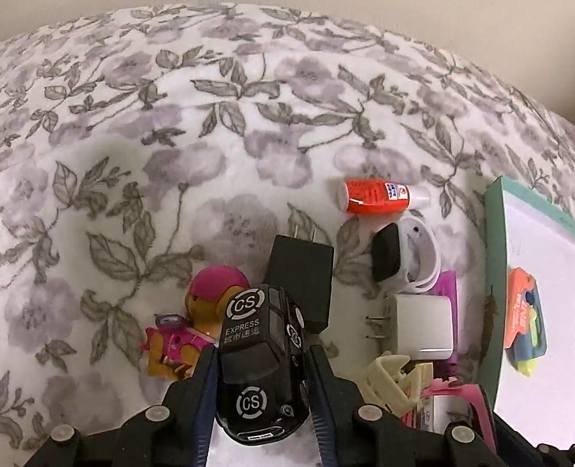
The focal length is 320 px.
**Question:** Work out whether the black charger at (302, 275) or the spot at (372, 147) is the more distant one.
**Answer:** spot at (372, 147)

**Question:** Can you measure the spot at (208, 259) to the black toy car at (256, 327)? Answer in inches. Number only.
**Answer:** 4.1

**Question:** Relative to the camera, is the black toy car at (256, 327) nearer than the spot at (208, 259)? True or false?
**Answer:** True.

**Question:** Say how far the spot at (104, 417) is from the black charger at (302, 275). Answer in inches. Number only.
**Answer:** 6.2

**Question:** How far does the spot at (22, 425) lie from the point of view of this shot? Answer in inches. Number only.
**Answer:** 5.3

